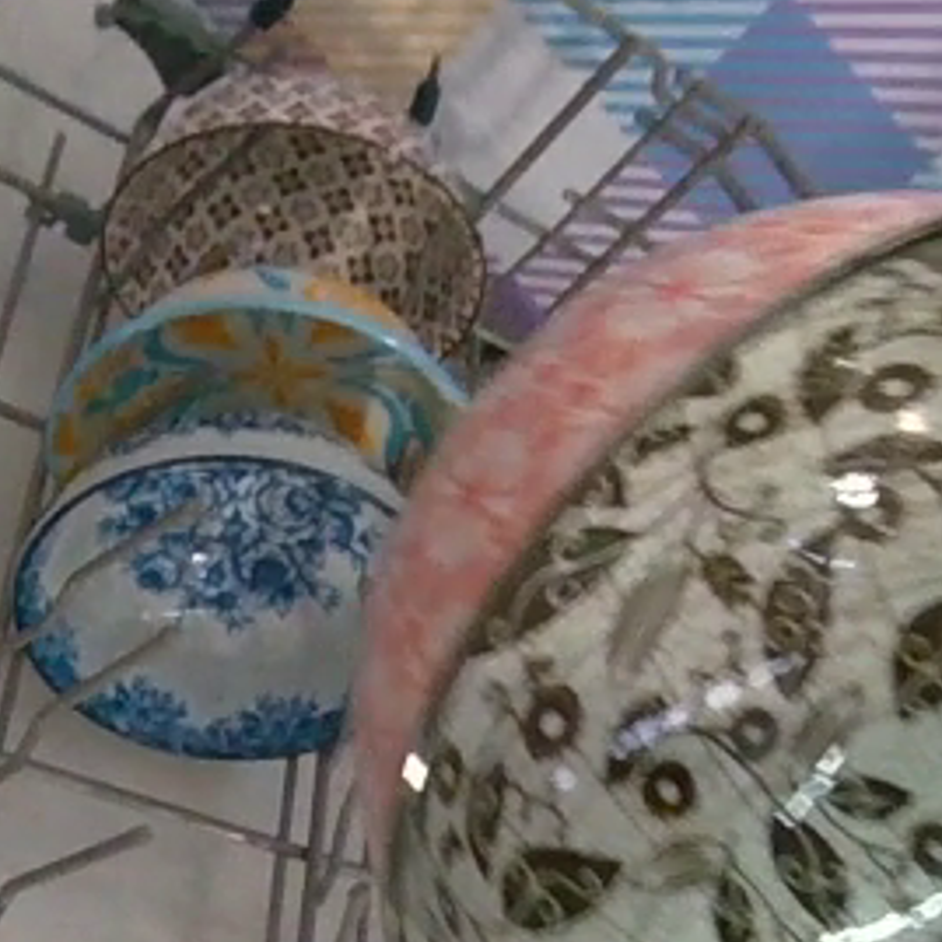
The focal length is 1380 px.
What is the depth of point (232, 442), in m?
0.336
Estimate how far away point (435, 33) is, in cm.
61.6
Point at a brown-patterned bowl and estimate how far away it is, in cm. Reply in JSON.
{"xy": [278, 166], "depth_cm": 38.3}
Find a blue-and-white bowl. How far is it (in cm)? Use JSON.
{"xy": [253, 586], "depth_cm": 42.1}
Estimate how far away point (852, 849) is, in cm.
19.8
